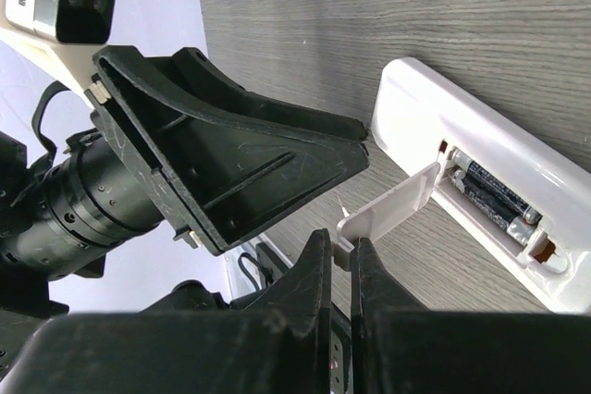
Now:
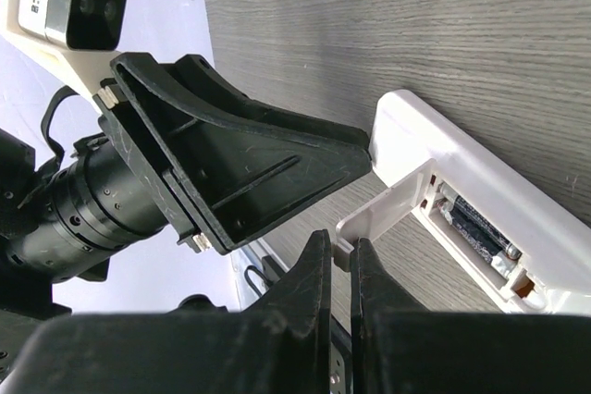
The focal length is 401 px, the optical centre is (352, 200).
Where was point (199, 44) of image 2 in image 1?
[190, 27]
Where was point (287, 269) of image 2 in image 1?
[284, 260]
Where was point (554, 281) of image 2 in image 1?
[577, 242]
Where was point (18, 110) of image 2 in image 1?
[1, 92]
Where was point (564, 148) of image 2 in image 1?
[583, 108]
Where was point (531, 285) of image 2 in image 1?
[551, 248]
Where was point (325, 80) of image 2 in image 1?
[325, 54]
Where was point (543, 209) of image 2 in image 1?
[562, 170]
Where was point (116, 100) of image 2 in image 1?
moved
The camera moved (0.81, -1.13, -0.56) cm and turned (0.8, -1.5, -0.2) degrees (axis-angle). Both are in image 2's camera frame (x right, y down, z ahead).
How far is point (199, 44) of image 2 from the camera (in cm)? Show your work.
Match in image 1: (190, 27)
Lens distortion: small
Corrected for the turn = (190, 27) rotated by (-0.8, 1.5, 0.2) degrees = (204, 35)
Parallax in y = 35 - 44 = -9 px, too small to triangulate
Depth: about 54.3 cm
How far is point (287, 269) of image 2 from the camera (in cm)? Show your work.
Match in image 1: (284, 260)
Lens distortion: small
Corrected for the turn = (284, 260) rotated by (-0.8, 1.5, 0.2) degrees = (294, 265)
Parallax in x = 294 - 287 = 7 px, too small to triangulate
Depth: about 45.5 cm
